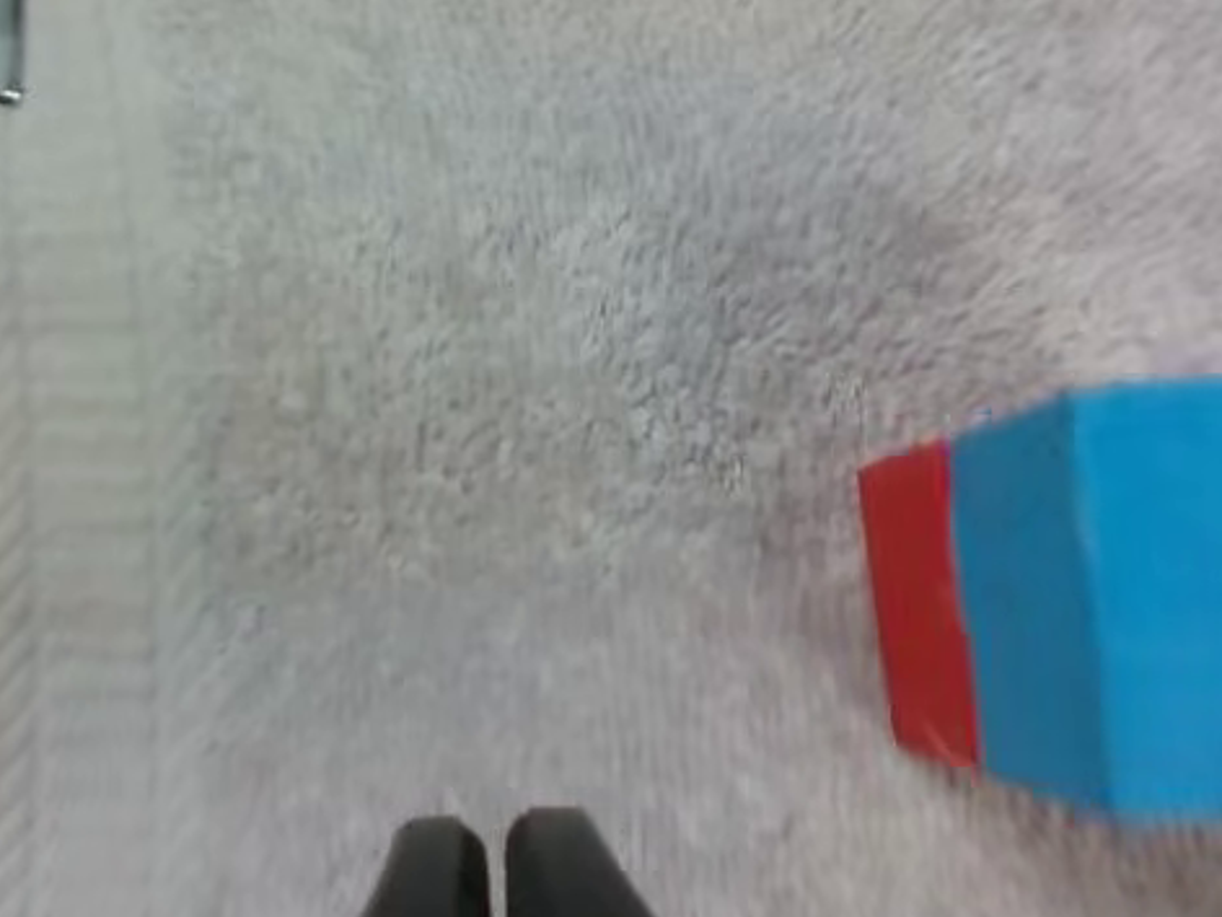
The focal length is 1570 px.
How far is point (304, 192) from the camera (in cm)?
23.6
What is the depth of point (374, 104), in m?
0.238
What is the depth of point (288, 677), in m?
0.225
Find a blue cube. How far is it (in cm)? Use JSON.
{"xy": [1111, 599], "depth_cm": 14.6}
